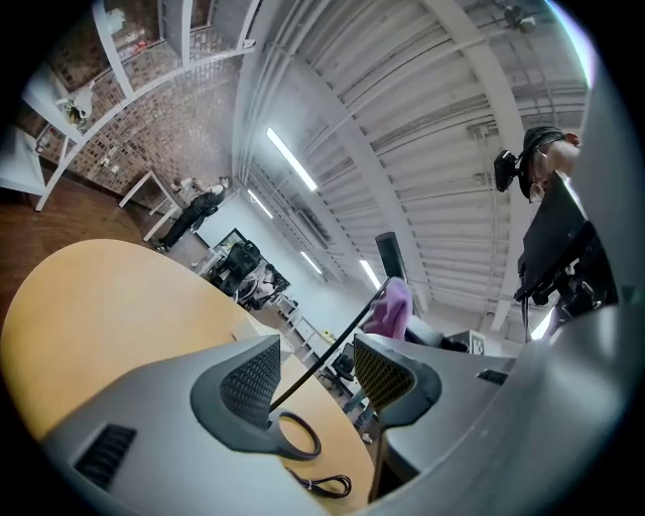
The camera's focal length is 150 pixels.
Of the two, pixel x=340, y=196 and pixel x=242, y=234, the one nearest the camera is pixel x=340, y=196.
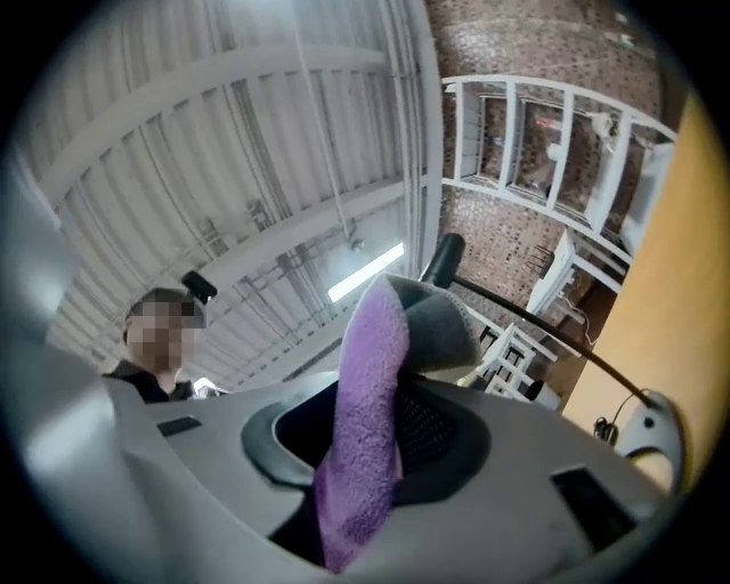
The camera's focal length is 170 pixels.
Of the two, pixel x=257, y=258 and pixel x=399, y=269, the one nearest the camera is pixel x=257, y=258.
